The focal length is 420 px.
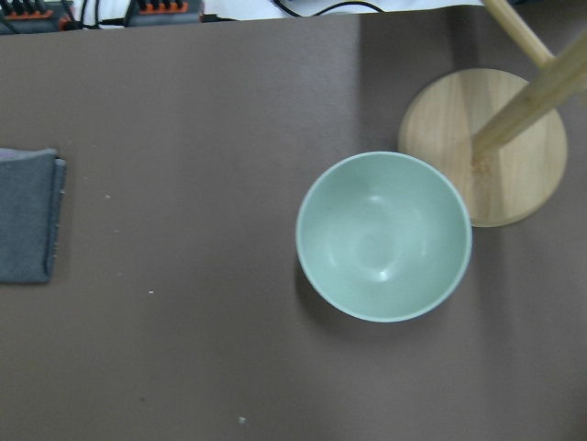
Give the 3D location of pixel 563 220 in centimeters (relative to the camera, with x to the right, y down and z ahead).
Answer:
(24.3, 0.2, 38.2)

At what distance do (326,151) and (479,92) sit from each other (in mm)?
152

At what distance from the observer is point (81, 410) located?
371 millimetres

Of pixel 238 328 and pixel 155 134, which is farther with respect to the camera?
pixel 155 134

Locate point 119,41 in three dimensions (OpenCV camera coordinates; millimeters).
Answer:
(-179, -181, 433)

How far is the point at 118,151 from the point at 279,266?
0.633 ft

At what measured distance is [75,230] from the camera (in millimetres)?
399

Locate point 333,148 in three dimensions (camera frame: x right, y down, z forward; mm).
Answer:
(37, -67, 402)

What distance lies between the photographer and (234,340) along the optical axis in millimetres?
376

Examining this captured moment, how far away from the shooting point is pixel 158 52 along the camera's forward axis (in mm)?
428

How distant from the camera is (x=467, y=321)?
370mm

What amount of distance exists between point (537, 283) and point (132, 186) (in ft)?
1.25

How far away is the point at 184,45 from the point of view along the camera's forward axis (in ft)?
1.41

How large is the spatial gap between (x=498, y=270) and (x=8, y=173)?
18.18 inches

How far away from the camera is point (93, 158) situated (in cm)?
41.1

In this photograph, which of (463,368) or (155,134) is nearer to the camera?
(463,368)

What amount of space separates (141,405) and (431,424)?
0.25 meters

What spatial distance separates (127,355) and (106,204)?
14.0 centimetres

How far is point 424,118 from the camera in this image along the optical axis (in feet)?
1.29

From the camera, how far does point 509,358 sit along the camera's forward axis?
36.3cm

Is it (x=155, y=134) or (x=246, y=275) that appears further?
(x=155, y=134)
